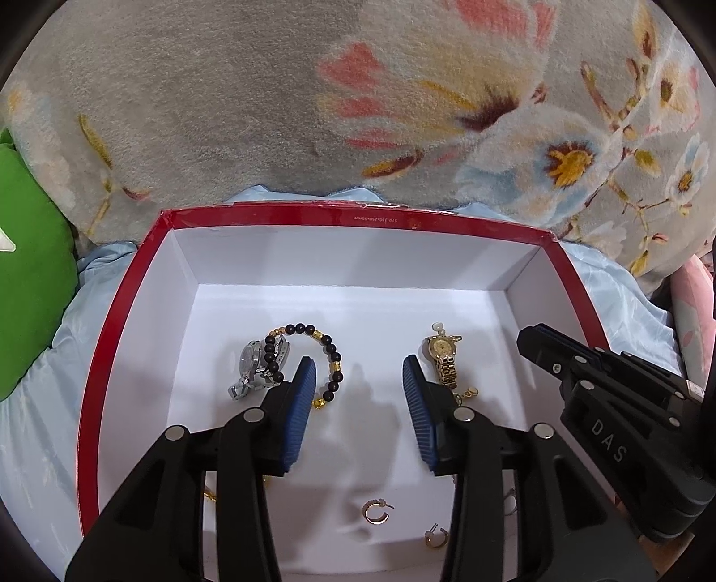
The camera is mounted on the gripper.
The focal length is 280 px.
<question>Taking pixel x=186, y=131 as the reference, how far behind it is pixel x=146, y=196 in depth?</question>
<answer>Around 3.8 cm deeper.</answer>
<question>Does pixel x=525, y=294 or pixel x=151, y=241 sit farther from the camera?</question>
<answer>I think pixel x=525, y=294.</answer>
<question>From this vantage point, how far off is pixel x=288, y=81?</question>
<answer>Depth: 15.2 cm.</answer>
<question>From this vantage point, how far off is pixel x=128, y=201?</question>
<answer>20.6 cm.</answer>
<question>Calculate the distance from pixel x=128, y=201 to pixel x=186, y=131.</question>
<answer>roughly 11.4 cm</answer>
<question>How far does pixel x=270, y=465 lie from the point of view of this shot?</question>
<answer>The camera is 6.4 cm from pixel x=270, y=465.</answer>
